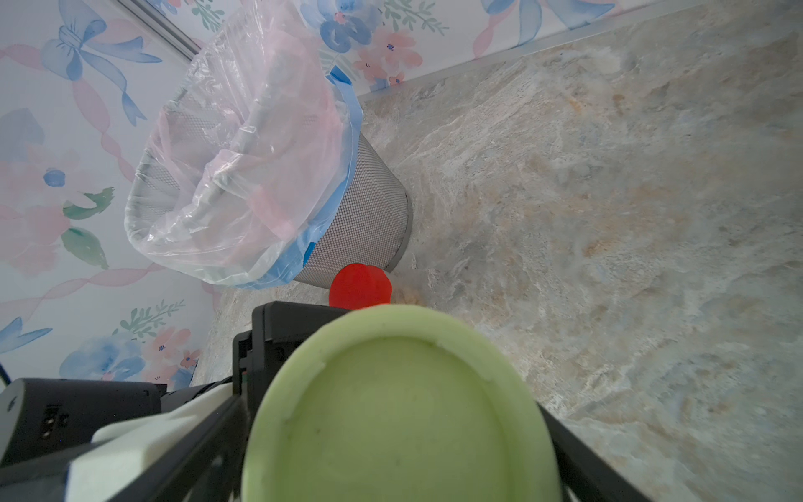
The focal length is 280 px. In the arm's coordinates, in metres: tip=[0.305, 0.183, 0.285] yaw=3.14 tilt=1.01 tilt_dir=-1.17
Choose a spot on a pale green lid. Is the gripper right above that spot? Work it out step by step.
Pale green lid: at (400, 445)
Where the gripper would land: (518, 398)
Gap right in the image ≈ 0.012 m (measured in the arm's xy plane; from this camera angle, the point appears left of the landing spot)
Gap up in the image ≈ -0.007 m
Image right, in the arm's axes = (cos(yaw), sin(yaw)) = (cos(3.14), sin(3.14)) = (-1.000, 0.002)
Image up, in the arm's axes = (-sin(yaw), cos(yaw)) = (-0.002, -1.000)
Move = gap right × image right + gap up × image up = 0.012 × (-1.000, 0.002) + (-0.007) × (-0.002, -1.000) = (-0.012, 0.007) m
Goal = tip + move = (0.305, 0.183) + (-0.012, 0.007) = (0.293, 0.190) m
Distance to move = √((-0.012)² + 0.007²) = 0.014 m
Lined up (within 0.02 m)? 0.014 < 0.02, so yes
